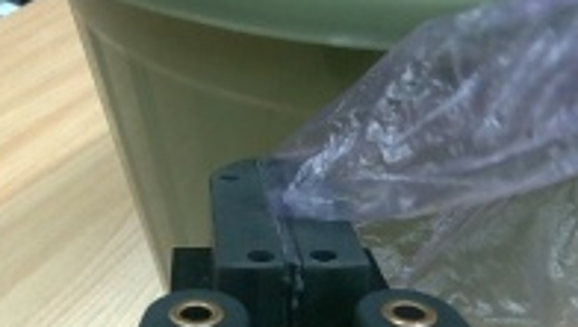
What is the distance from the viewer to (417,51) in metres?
0.091

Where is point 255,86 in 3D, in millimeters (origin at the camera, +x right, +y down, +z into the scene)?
(-6, -14, 117)

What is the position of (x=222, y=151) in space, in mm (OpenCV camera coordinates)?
(-15, -2, 142)

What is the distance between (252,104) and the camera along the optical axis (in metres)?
0.121

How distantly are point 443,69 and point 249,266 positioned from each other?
0.038 m

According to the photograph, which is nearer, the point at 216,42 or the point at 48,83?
the point at 216,42

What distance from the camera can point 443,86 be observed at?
93mm

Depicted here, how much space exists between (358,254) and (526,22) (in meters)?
0.037

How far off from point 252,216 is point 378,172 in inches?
0.80

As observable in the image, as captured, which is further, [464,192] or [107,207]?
[107,207]

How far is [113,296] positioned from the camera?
0.293 meters

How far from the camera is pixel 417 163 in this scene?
0.098 meters

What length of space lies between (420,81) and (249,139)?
0.155 feet

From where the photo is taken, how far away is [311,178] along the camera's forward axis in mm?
100

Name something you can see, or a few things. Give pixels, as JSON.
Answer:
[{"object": "bin wall", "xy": [178, 131]}]

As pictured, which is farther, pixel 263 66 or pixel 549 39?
pixel 263 66

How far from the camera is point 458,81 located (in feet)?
0.304

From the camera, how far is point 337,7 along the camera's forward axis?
0.090 m
